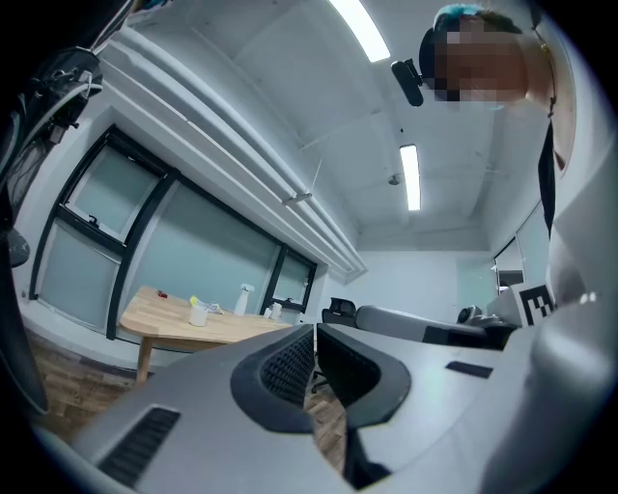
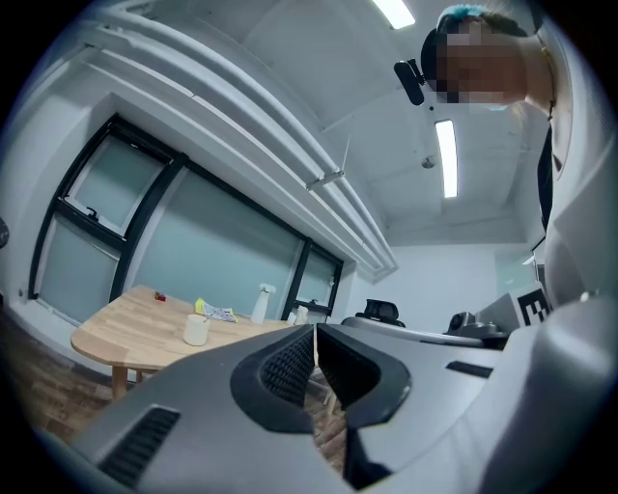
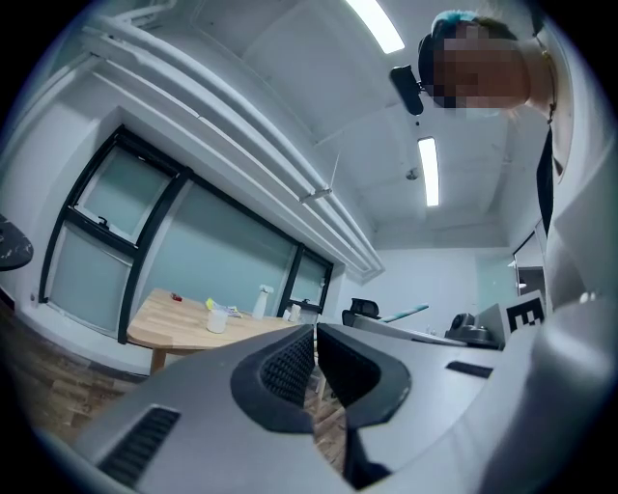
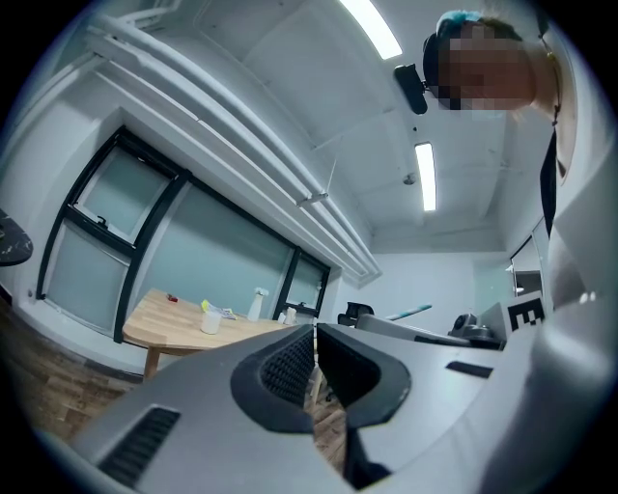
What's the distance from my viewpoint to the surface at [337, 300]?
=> 2.43 m
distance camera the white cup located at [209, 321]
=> 0.54 m
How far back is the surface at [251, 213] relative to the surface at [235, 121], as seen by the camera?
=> 0.76 m
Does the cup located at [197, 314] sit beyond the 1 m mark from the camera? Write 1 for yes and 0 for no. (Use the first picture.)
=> 0
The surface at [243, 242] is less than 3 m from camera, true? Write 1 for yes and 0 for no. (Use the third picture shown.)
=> 1
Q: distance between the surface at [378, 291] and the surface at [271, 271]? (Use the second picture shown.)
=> 2.28 m
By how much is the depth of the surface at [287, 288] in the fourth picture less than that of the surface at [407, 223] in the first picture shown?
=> 1.17 m
